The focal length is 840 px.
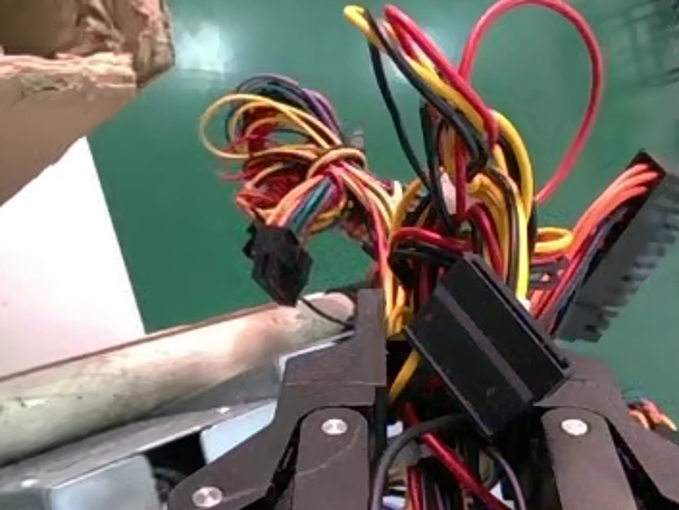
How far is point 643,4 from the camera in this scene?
3.351 metres

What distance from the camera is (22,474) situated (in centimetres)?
24.3

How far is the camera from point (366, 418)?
116mm

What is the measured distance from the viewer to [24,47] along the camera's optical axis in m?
0.305

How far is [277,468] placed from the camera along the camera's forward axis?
0.104 m

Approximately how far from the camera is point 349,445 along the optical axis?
0.106 meters

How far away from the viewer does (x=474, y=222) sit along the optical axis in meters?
0.150

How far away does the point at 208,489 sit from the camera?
0.326 feet

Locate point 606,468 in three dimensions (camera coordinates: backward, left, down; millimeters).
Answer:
(-100, -33, 26)

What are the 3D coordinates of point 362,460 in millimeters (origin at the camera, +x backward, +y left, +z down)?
(-103, -3, 26)

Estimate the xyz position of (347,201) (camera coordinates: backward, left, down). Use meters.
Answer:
(-0.324, -0.003, -0.020)

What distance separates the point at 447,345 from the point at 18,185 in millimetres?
236

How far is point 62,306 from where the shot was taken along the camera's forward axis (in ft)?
1.630

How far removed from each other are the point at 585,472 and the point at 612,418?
14 millimetres
